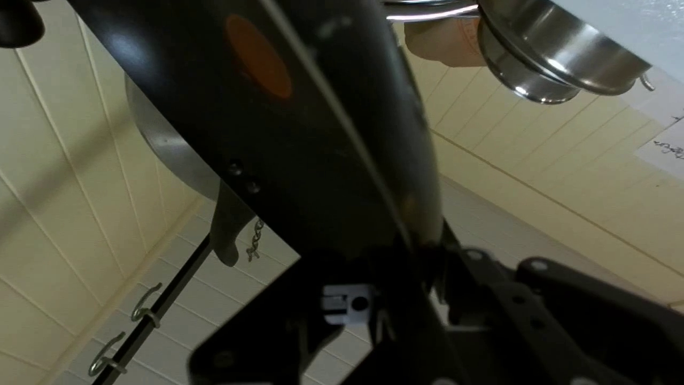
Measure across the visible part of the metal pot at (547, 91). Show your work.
Physical span: about 15.6 cm
Edge pixels: (478, 42), (563, 102)
Span in the image = sqrt((563 - 478)^2 + (102 - 42)^2) = 104 px
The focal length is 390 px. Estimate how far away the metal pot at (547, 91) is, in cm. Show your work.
Depth = focal length * physical span / span in the image = 390 * 15.6 / 104 = 58.5 cm
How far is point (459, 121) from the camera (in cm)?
142.8
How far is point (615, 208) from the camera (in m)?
1.442
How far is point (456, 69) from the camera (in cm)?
128.6
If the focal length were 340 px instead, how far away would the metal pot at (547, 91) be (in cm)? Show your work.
Depth = focal length * physical span / span in the image = 340 * 15.6 / 104 = 51.0 cm
